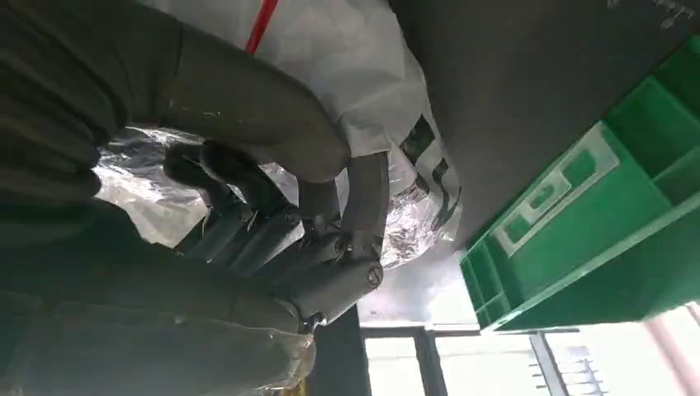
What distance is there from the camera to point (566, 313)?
480mm

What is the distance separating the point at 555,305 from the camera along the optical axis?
1.571ft

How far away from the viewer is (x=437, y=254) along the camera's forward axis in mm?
493

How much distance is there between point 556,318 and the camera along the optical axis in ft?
1.553
